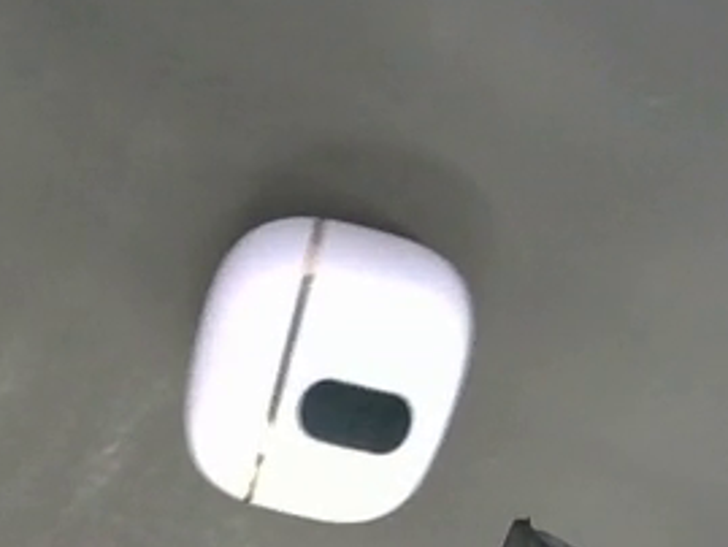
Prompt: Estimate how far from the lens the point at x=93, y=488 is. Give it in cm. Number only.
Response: 20.9

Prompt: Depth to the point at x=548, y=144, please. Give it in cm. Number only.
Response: 18.3

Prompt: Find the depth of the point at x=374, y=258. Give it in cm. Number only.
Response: 17.3

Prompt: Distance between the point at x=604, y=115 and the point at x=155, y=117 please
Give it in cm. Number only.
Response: 7.4

